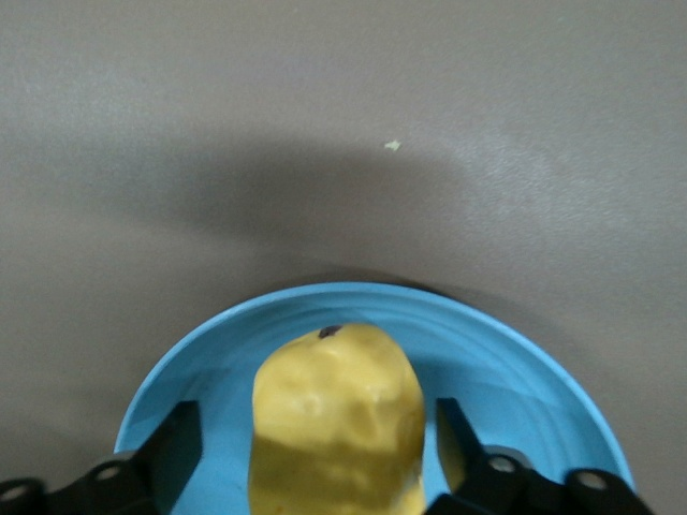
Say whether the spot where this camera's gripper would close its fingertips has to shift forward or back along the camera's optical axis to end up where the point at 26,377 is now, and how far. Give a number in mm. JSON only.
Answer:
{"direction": "forward", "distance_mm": 20}

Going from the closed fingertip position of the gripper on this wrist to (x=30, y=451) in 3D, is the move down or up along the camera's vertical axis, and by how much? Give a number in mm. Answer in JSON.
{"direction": "down", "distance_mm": 29}

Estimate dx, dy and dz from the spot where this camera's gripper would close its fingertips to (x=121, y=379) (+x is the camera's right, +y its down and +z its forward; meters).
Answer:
(-0.086, -0.008, 0.015)

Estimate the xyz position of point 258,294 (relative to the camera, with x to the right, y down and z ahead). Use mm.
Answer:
(-35, 14, 164)

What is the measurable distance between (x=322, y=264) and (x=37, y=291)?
0.126 meters

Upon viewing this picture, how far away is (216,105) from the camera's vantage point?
155 mm

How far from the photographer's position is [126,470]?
10.6 centimetres

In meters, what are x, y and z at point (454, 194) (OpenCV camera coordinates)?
(0.039, -0.023, 0.150)

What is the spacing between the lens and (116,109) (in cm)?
16.0

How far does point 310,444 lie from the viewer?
12.1 centimetres

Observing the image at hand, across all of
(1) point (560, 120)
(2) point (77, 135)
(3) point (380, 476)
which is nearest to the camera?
(3) point (380, 476)

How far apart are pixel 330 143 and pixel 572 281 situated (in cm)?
10.1

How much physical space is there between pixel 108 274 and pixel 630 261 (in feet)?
0.660

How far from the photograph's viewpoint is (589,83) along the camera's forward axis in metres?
0.139

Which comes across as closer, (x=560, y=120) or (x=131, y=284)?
(x=560, y=120)

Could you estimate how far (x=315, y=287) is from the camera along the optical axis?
0.139 metres

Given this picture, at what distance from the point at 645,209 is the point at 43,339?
0.245 metres

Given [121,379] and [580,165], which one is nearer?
[580,165]

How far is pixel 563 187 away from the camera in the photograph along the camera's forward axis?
0.145m

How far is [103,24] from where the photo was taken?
155mm

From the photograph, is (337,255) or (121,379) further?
(121,379)

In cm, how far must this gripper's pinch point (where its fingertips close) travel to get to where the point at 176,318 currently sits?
6.9

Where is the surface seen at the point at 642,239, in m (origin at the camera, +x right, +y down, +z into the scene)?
(0.104, -0.007, 0.144)

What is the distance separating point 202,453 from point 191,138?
11.8 centimetres

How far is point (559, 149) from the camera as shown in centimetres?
14.3

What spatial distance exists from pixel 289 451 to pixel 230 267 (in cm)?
7.4

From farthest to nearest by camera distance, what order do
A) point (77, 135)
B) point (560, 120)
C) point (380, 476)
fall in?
point (77, 135)
point (560, 120)
point (380, 476)
